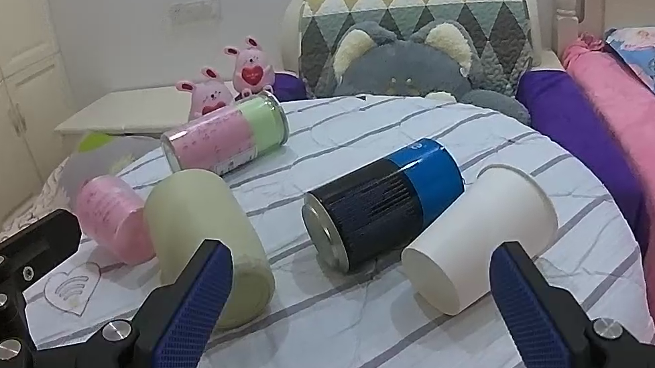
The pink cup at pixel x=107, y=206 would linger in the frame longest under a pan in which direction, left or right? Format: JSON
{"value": "left"}
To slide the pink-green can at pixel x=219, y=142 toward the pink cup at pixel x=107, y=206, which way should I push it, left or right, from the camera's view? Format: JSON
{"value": "left"}
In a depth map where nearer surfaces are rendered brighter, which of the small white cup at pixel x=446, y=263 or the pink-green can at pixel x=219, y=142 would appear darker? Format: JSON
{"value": "the pink-green can"}
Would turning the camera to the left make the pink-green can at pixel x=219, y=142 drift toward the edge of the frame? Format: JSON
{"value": "no"}
